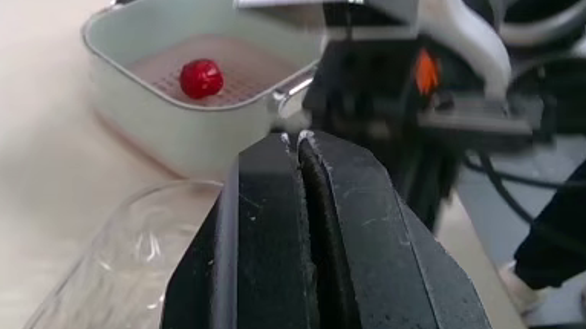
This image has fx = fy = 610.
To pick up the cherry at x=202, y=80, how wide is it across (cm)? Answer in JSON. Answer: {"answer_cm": 3.1}
